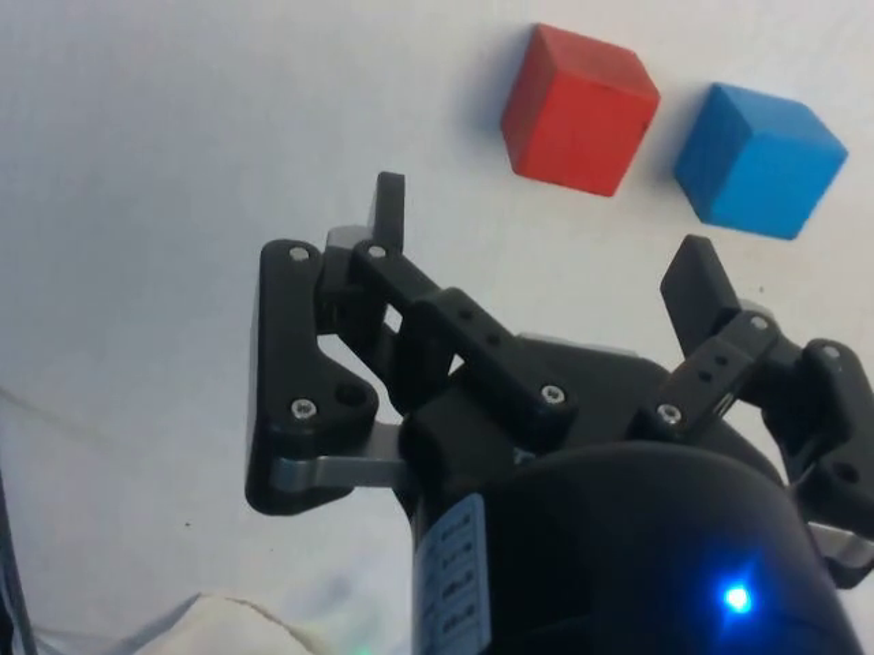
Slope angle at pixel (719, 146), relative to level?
around 89°
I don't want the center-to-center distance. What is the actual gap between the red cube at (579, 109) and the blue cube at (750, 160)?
around 0.045 m
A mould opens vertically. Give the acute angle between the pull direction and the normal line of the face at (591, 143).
around 3°
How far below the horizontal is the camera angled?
around 49°
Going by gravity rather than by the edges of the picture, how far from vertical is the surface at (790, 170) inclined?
around 89°
